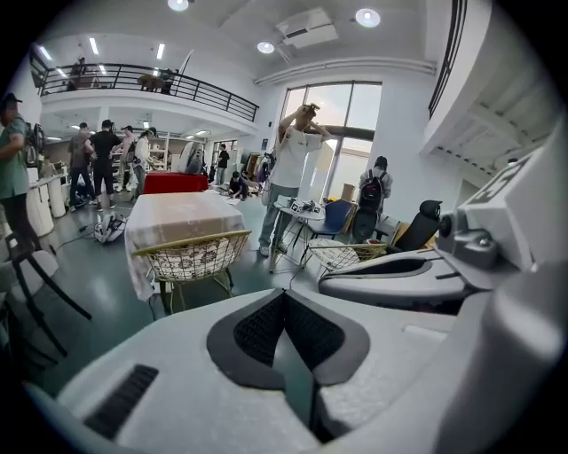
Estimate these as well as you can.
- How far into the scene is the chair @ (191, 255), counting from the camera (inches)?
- About 24.4 in
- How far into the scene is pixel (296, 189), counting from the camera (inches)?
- About 55.6 in
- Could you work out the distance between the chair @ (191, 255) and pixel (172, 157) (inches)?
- About 64.1 in
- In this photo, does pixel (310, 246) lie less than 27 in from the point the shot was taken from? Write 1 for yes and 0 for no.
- 0
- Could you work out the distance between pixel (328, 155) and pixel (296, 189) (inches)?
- About 105.1 in
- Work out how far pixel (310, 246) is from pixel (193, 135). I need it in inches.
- About 253.6 in
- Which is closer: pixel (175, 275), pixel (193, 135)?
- Pixel (175, 275)
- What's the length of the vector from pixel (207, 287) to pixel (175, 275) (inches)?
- About 23.8 in
